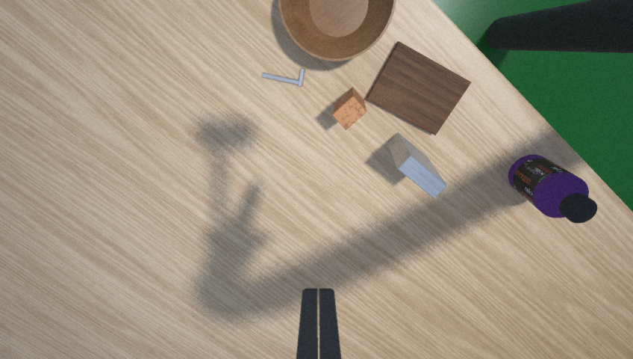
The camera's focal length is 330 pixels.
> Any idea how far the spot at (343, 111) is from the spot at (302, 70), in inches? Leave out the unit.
4.1
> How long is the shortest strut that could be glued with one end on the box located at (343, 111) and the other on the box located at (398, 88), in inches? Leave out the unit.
0.2
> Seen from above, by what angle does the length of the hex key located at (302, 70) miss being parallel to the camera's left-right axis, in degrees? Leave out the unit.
11
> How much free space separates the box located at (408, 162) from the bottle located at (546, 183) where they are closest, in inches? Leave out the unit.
4.5
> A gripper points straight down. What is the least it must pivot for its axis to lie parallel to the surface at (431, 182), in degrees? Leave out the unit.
90
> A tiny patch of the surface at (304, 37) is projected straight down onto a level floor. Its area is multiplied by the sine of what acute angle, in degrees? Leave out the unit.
21
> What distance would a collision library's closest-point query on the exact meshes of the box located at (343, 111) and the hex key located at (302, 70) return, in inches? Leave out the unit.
1.9
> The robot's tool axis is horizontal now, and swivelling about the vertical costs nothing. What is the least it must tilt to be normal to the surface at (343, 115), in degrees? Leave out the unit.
90
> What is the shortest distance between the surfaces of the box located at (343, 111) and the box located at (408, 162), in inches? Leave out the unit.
2.5
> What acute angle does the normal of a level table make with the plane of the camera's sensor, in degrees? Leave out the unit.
67
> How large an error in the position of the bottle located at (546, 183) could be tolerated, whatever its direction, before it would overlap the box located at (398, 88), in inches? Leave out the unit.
4.6
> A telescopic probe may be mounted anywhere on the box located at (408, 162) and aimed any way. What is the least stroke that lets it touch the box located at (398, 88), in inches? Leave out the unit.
0.8
